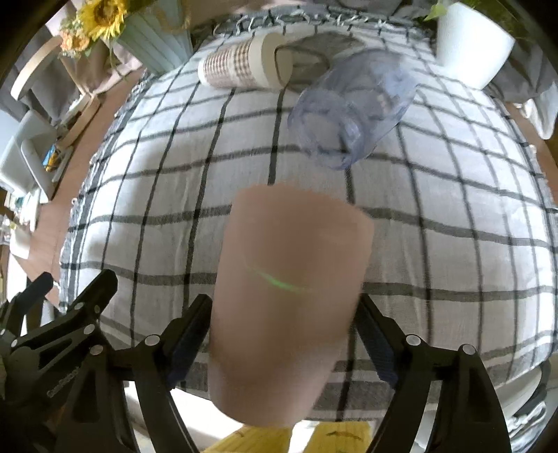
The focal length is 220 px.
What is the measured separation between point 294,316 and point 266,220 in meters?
0.036

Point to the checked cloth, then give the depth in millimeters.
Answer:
[436, 244], 131 millimeters

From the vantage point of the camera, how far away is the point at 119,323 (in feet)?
0.486

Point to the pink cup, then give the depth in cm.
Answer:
[289, 296], 7.3 cm

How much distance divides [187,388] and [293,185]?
0.182 metres

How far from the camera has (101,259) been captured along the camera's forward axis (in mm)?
171

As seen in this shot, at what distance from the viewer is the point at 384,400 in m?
0.105

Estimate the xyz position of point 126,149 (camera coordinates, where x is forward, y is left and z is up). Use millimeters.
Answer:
(212, 206, 119)

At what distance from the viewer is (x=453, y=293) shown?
118mm

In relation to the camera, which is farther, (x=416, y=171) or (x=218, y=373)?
(x=416, y=171)

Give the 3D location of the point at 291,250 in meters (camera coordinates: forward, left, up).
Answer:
(0.074, -0.004, -0.004)

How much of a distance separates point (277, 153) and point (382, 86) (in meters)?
0.102

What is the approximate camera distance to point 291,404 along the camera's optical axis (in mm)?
73

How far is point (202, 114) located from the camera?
8.00 inches

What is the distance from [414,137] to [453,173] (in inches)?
2.00

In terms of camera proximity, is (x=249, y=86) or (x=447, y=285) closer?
(x=447, y=285)

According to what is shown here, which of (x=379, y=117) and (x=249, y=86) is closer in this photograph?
(x=379, y=117)

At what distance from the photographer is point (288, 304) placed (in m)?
0.073

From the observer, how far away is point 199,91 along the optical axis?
0.222 meters
